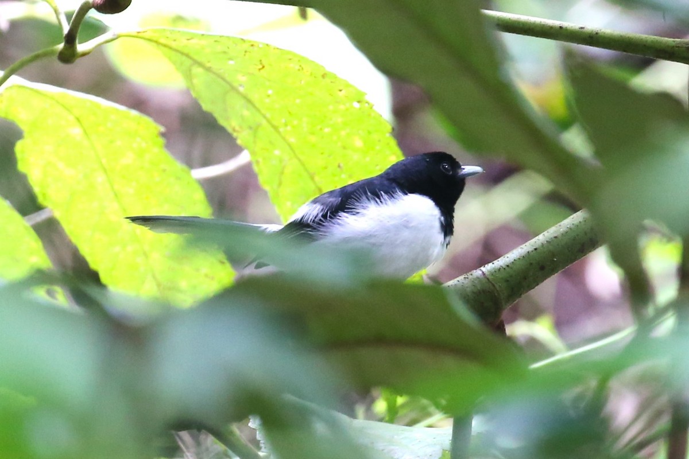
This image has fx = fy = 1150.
ok so the stem seen at (526, 267) and the green leaf seen at (398, 337), which one is further away from the camera in this shot
[a] the green leaf
[b] the stem
b
nearer the camera? the spot at pixel (200, 86) or the spot at pixel (413, 311)
[a] the spot at pixel (413, 311)
[b] the spot at pixel (200, 86)
a
Is the spot at pixel (81, 180) less than 92 cm away from where the picture was taken?
[a] Yes
[b] No
a
